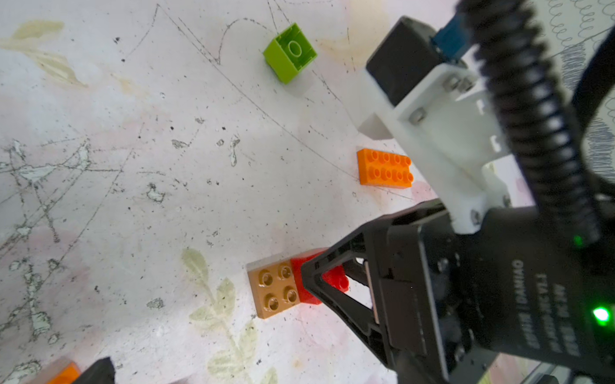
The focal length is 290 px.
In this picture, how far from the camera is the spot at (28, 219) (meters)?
0.134
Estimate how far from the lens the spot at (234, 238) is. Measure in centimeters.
20.5
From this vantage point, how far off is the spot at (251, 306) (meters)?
0.202
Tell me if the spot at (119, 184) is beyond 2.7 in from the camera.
Yes.
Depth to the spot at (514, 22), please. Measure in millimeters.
63
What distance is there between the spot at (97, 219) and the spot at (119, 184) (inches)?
0.9
